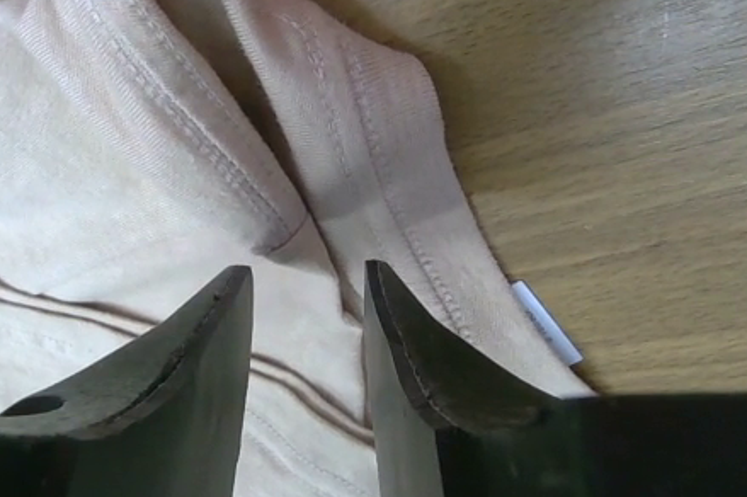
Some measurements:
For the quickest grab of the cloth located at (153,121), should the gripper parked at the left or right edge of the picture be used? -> left
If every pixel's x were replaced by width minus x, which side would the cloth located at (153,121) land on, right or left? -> right
